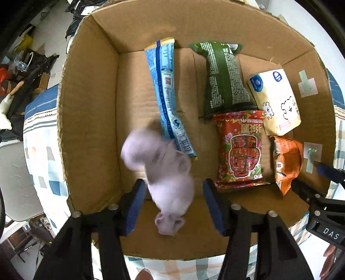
### Is the spot at pixel [92, 117] nearer than 8.2 cm to the camera or not? Yes or no?
No.

### Is the green packet at [224, 79] nearer than 30 cm to the camera or not? Yes or no?
Yes.

### Is the lilac soft cloth at [166, 172] nearer than 8 cm to the camera or not? Yes or no?
No.

### Is the blue packet at [168, 97] nearer than 30 cm to the camera or not? Yes or no?
Yes.

### Is the cardboard box at [91, 120] nearer than 9.3 cm to the camera or not? Yes or no?
No.

### Is the red packet at [242, 151] nearer than 10 cm to the camera or not? Yes or no?
No.

### Measure how far the lilac soft cloth at [166, 172] and the cardboard box at [91, 120] are from each other.
The estimated distance from the cardboard box at [91, 120] to the lilac soft cloth at [166, 172] is 9.5 cm.

